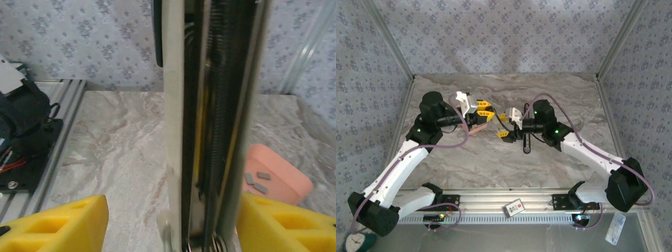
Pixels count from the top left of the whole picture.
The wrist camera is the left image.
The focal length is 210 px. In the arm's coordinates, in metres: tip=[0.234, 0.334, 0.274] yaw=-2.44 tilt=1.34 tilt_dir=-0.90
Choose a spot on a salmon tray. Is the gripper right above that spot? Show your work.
Salmon tray: at (281, 164)
Going straight down, the gripper lands at: (170, 204)
Error right in the image ~ 0.260 m
Error up in the image ~ 0.227 m
Image right, in the arm's axes = (cos(yaw), sin(yaw)) = (cos(-2.44), sin(-2.44)) = (-0.764, -0.645)
Image up, in the arm's axes = (-sin(yaw), cos(yaw)) = (0.645, -0.764)
Move = error right * image right + error up * image up = 0.260 * (-0.764, -0.645) + 0.227 * (0.645, -0.764) = (-0.052, -0.341) m
Target = tip + move = (0.234, 0.334) + (-0.052, -0.341) = (0.182, -0.007) m
Length of the move = sqrt((-0.052)**2 + (-0.341)**2) = 0.345 m
Lined up (within 0.02 m)? 0.345 >= 0.02, so no
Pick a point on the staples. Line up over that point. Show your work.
Staples: at (261, 188)
Going straight down, the gripper lands at: (170, 204)
Error right in the image ~ 0.212 m
Error up in the image ~ 0.186 m
Image right, in the arm's axes = (cos(yaw), sin(yaw)) = (cos(-2.44), sin(-2.44)) = (-0.764, -0.645)
Image up, in the arm's axes = (-sin(yaw), cos(yaw)) = (0.645, -0.764)
Move = error right * image right + error up * image up = 0.212 * (-0.764, -0.645) + 0.186 * (0.645, -0.764) = (-0.042, -0.279) m
Target = tip + move = (0.234, 0.334) + (-0.042, -0.279) = (0.192, 0.055) m
Length of the move = sqrt((-0.042)**2 + (-0.279)**2) = 0.282 m
Lined up before moving (within 0.02 m)? 0.282 >= 0.02, so no
